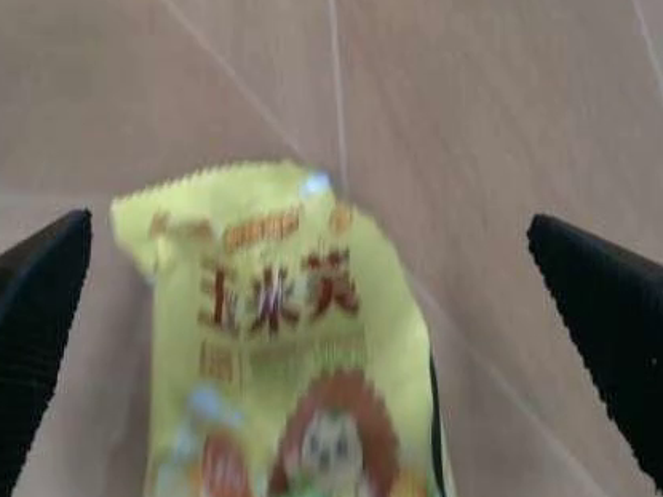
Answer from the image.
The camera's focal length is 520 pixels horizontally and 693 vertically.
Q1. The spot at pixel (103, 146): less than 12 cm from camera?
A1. No.

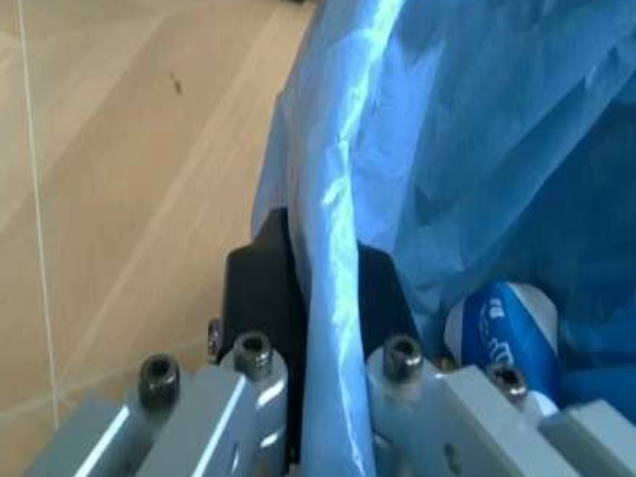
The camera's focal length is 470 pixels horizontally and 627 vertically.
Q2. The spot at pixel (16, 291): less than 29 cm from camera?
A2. No.

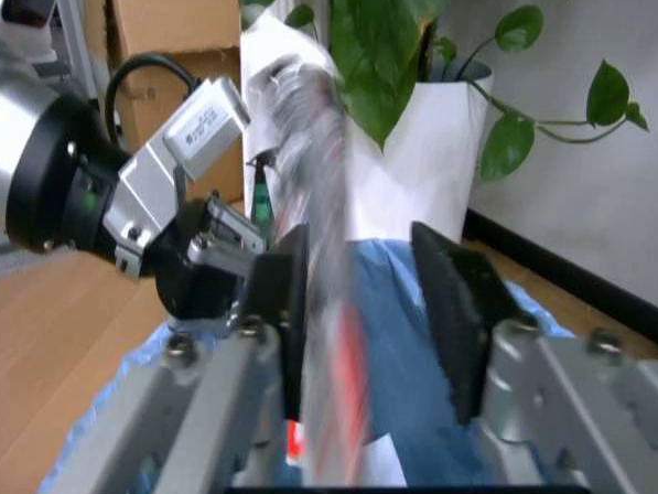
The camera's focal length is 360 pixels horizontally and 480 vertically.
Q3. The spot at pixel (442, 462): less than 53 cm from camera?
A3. Yes.

